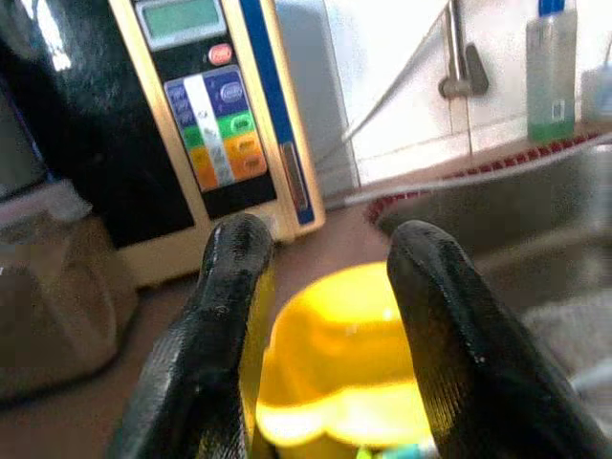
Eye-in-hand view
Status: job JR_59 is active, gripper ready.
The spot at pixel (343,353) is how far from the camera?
23.7 centimeters
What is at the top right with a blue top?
It is a clear bottle with green liquid in it.
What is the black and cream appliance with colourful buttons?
It is a microwave oven.
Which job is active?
JR_59
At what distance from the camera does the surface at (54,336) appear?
26.5 centimeters
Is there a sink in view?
Yes, there is.
